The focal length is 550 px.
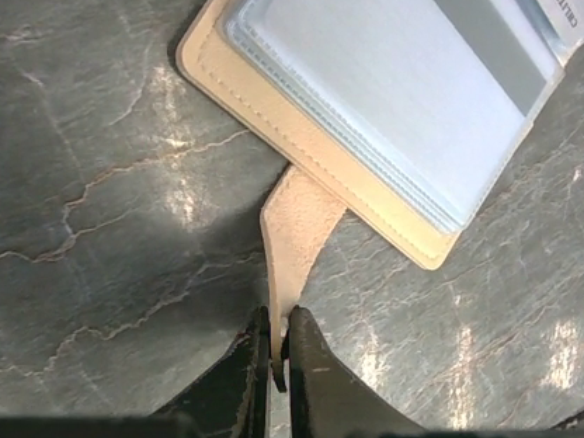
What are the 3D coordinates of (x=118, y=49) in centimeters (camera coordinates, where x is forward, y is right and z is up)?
(11.6, -3.6, 3.5)

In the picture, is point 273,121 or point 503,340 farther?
point 503,340

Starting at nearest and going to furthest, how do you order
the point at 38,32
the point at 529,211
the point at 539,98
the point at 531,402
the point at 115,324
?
the point at 38,32 < the point at 115,324 < the point at 539,98 < the point at 529,211 < the point at 531,402

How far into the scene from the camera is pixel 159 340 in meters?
0.14

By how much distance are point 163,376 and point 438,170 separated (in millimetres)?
95

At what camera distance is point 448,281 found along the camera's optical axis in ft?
0.61

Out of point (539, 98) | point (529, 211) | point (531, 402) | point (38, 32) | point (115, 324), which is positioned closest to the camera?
point (38, 32)

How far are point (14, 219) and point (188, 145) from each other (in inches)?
1.61

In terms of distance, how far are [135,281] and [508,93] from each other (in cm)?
11.8

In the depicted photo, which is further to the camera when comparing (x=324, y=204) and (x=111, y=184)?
(x=324, y=204)

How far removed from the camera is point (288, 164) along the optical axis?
144 mm

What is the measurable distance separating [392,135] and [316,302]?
0.171 ft

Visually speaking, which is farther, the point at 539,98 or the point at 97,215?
the point at 539,98

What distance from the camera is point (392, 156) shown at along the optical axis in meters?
0.15

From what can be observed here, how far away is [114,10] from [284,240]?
0.07 meters

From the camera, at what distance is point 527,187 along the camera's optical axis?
0.19m

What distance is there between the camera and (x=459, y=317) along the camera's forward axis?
7.70 inches

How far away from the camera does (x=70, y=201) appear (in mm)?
120

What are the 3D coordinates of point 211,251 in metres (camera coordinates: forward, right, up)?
(0.140, -0.021, -0.008)

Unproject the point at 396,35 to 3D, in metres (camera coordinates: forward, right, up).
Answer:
(0.139, 0.026, 0.045)

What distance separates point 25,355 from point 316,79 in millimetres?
93

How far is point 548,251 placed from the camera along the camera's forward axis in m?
0.21

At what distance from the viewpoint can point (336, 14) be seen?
132mm
